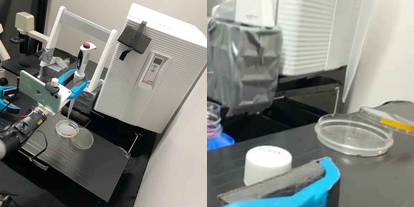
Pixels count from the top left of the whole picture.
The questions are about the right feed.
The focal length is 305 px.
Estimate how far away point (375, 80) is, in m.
0.765
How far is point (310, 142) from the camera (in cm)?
36.0
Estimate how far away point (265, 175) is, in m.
0.243
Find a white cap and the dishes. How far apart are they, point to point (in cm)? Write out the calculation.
White cap: at (267, 164), depth ≈ 24.3 cm
Dishes: at (354, 133), depth ≈ 39.1 cm
Difference in the image plane ≈ 10.1 cm
Depth difference = 39.1 − 24.3 = 14.8 cm
Distance = √(difference in the image plane² + depth difference²) = √(10.1² + 14.8²) = 17.9 cm
